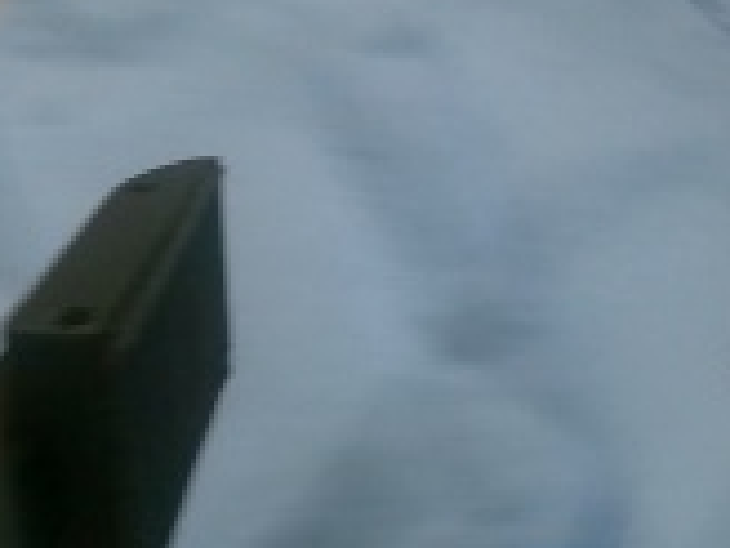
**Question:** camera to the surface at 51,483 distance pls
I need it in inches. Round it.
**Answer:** 3

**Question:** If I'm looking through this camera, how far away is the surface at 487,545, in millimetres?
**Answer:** 155

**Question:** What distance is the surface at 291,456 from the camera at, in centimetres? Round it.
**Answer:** 16

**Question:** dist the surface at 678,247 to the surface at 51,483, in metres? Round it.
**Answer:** 0.14

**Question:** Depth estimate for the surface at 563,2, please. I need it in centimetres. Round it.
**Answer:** 21

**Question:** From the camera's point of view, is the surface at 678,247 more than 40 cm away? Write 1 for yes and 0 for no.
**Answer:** 0

